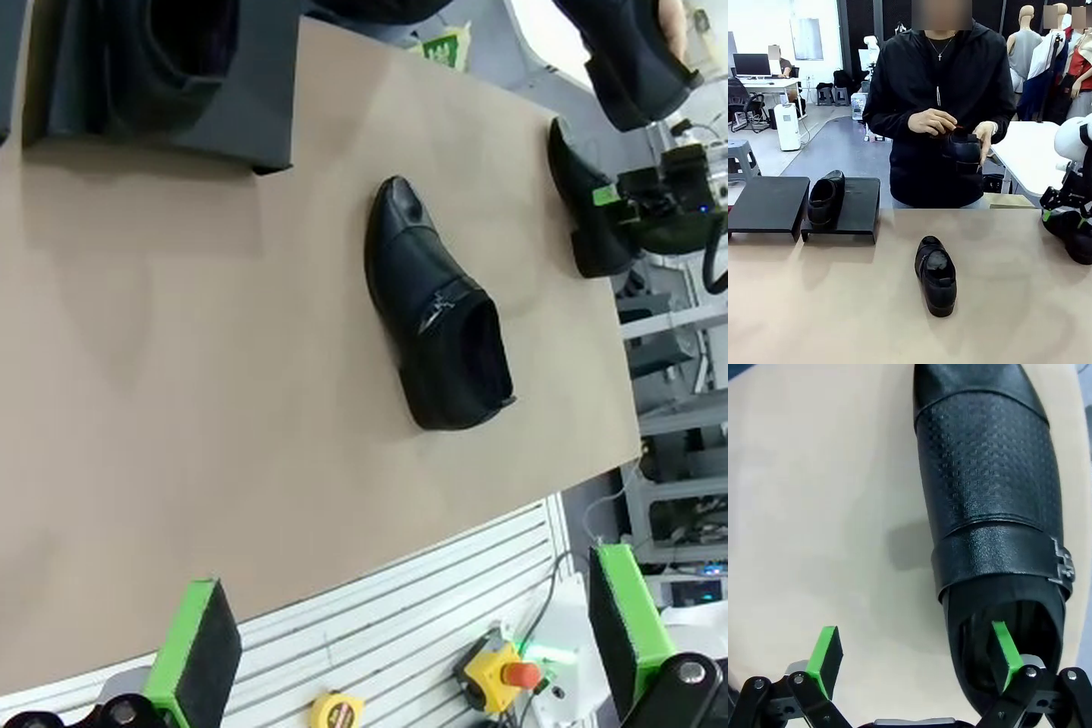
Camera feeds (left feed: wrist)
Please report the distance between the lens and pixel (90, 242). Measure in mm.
About 476mm from the camera.
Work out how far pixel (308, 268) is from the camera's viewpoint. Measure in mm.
Roughly 618mm.
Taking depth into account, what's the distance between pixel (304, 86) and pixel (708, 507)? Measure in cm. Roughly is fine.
About 258cm, straight-line.
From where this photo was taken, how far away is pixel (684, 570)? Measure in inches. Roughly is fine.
The camera is 101in from pixel (684, 570).
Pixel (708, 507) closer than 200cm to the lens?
No
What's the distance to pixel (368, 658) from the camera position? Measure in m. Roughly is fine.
It's 0.74m away.
